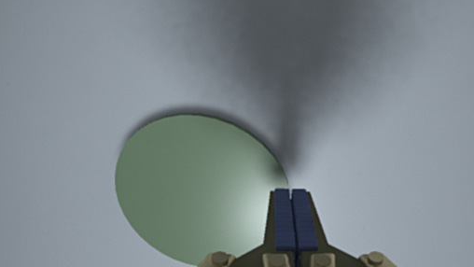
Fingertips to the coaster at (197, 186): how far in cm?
5

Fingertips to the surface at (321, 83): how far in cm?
6

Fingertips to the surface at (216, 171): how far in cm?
4

